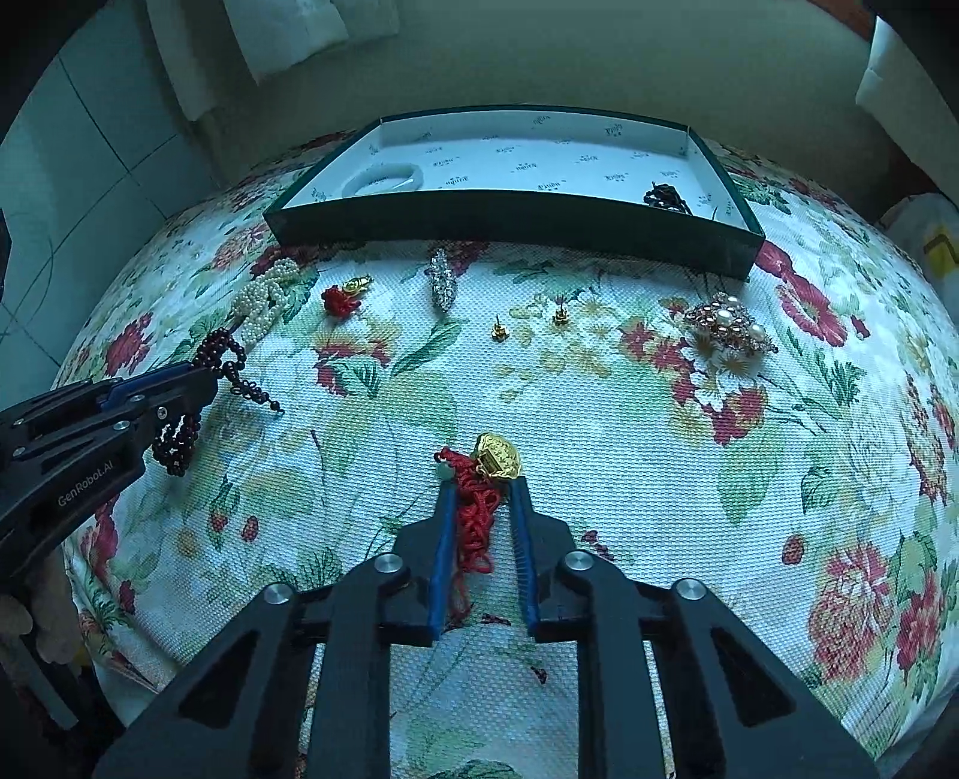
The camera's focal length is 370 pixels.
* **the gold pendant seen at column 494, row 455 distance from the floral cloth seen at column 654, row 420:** 7 cm.
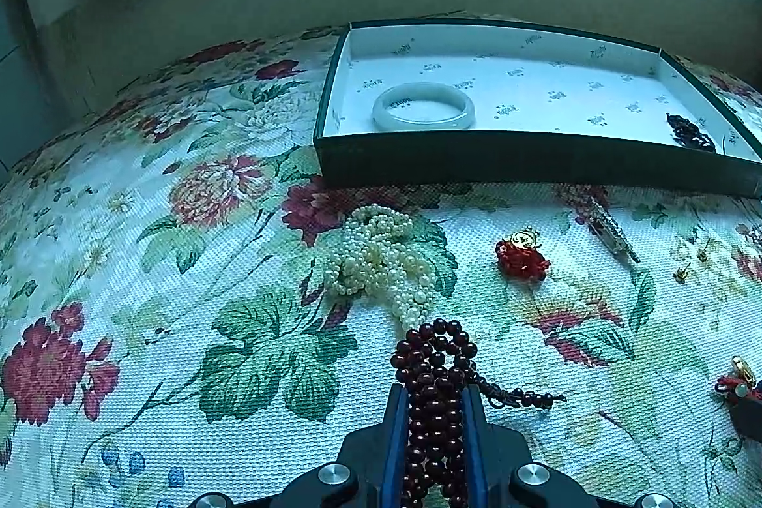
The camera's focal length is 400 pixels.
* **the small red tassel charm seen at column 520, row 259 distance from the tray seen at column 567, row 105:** 18 cm.
